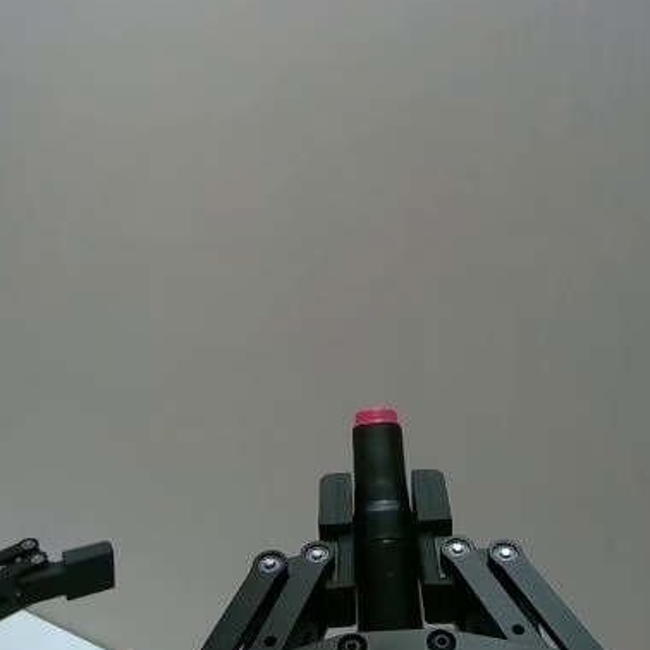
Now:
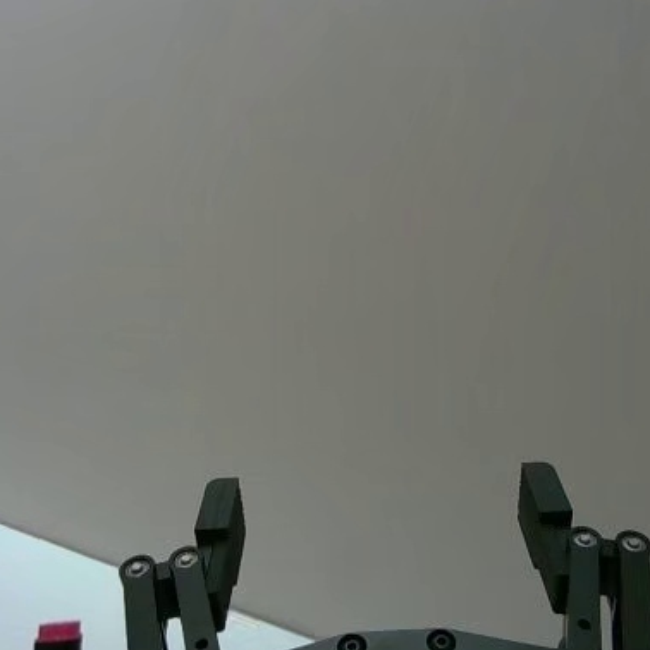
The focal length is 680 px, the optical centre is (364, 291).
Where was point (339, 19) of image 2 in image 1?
[614, 130]
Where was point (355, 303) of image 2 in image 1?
[602, 447]
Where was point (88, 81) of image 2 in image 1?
[281, 176]
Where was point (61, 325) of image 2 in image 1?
[211, 436]
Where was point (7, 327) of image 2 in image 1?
[144, 431]
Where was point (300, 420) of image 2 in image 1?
hidden
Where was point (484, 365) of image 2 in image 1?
out of view
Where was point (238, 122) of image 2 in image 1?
[468, 233]
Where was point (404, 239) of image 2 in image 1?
out of view
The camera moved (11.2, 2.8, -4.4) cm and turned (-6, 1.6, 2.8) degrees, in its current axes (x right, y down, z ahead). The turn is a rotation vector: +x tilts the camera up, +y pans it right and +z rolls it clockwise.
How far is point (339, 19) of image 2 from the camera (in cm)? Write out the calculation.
Same point in image 1: (614, 130)
Lens distortion: small
With the camera's turn undone = (614, 130) rotated by (6, -1.6, -2.8) degrees = (590, 43)
Shift in x = 590 - 339 = 251 px
Pixels from centre = 590 - 364 = 226 px
Depth = (focal length * move right - pixels from centre * move ahead) / shift = (680 * 11.2 - 226 * (-4.4)) / 251 = (7616 - (-994.4)) / 251 = 8610.4 / 251 = 34.3 cm
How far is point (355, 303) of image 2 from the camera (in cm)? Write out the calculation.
Same point in image 1: (602, 447)
Lens distortion: small
With the camera's turn undone = (602, 447) rotated by (6, -1.6, -2.8) degrees = (582, 362)
Shift in x = 582 - 355 = 227 px
Pixels from centre = 582 - 364 = 218 px
Depth = (focal length * move right - pixels from centre * move ahead) / shift = (680 * 11.2 - 218 * (-4.4)) / 227 = (7616 - (-959.2)) / 227 = 8575.2 / 227 = 37.8 cm
